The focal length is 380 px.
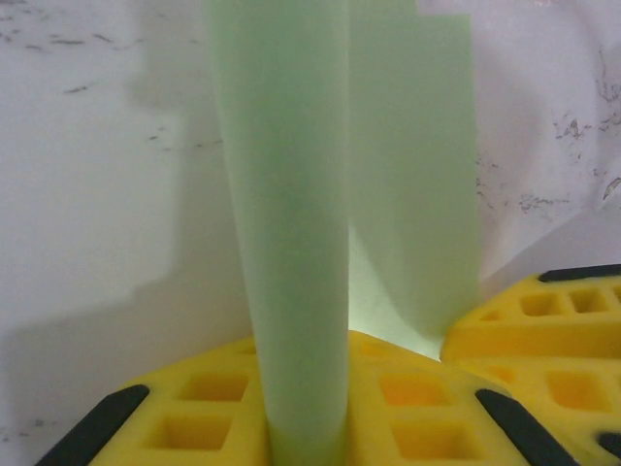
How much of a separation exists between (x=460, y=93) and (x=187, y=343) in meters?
0.095

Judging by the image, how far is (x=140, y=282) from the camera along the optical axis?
0.074 metres

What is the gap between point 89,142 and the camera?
0.213ft

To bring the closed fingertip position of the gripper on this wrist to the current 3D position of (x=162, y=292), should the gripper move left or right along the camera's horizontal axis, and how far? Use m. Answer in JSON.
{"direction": "left", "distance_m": 0.030}

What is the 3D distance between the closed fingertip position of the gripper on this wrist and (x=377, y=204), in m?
0.040

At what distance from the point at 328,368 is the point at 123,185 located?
0.158 ft

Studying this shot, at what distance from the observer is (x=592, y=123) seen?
5.52 inches

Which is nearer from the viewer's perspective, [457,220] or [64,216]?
[64,216]

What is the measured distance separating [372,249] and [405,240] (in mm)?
12

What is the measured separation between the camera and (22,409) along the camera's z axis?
68 millimetres

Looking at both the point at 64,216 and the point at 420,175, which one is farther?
the point at 420,175

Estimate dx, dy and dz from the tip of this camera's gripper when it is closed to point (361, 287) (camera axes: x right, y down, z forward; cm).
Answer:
(1.3, -1.5, 0.6)

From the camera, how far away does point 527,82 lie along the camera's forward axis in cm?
11.7

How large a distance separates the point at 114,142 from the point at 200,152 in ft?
0.049

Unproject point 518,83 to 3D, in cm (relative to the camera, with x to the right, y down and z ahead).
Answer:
(6.4, -4.5, 11.5)

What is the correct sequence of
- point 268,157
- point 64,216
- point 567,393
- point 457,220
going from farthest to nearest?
point 457,220 > point 567,393 > point 64,216 > point 268,157

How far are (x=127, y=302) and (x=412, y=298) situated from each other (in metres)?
0.077

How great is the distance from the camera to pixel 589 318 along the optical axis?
99 mm

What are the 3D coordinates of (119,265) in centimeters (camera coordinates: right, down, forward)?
(-3.6, 0.6, 7.1)

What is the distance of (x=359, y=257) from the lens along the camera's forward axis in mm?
99

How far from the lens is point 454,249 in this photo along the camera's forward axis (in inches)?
4.58

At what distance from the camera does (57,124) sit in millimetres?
62

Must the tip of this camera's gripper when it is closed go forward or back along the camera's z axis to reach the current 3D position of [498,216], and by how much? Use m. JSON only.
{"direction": "forward", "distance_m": 0.028}

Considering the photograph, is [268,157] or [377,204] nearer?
[268,157]

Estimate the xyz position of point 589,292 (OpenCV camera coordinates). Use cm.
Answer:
(8.2, 1.8, 10.9)

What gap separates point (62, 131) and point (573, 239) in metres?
0.173

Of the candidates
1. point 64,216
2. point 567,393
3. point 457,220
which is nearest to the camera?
point 64,216
